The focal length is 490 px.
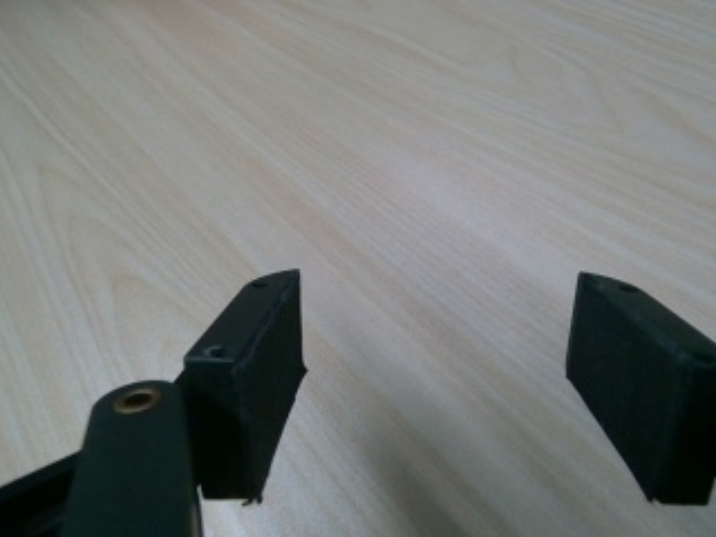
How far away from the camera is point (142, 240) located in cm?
18.2

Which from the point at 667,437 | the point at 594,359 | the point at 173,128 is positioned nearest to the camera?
the point at 667,437

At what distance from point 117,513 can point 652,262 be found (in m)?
0.143

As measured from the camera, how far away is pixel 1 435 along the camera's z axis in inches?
5.82

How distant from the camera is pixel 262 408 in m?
0.078

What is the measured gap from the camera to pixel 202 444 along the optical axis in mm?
72

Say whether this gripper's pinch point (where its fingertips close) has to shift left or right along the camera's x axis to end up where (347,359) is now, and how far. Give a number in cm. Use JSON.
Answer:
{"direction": "left", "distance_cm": 1.9}

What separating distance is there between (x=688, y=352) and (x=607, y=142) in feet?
0.409

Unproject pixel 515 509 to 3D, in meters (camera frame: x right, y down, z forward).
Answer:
(0.036, 0.055, 0.110)

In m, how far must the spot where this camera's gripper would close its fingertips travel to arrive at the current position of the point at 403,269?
0.041

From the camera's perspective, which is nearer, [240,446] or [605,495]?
[240,446]

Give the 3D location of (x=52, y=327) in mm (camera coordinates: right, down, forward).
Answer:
(-100, 20, 166)

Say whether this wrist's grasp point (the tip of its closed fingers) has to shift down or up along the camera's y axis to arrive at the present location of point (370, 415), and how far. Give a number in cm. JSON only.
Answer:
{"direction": "down", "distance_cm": 3.2}

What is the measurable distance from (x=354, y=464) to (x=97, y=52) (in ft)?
0.854

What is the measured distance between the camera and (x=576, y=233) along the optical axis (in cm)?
14.7

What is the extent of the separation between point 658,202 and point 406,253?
0.082 m

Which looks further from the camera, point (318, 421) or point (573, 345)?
point (318, 421)

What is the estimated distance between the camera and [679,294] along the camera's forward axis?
0.130 meters

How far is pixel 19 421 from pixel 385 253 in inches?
4.73

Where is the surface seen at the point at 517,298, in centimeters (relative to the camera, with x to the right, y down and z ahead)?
(4.7, 0.9, 13.9)

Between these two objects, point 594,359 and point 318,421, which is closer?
point 594,359

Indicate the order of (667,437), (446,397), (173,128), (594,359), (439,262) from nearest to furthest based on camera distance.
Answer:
(667,437) → (594,359) → (446,397) → (439,262) → (173,128)

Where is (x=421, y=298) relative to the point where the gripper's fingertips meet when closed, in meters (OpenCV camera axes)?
(0.003, 0.003, 0.034)

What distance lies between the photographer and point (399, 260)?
0.507 feet

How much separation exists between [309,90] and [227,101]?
0.038 metres

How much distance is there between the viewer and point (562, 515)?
0.107 metres

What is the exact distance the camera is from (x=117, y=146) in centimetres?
21.7
